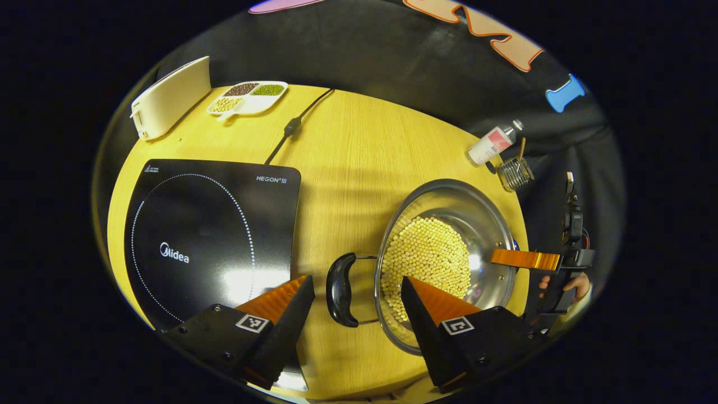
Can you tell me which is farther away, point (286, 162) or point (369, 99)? Point (369, 99)
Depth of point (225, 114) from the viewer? 22.3 cm
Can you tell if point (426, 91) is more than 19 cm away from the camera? Yep
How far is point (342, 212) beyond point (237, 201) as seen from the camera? 8.9 cm
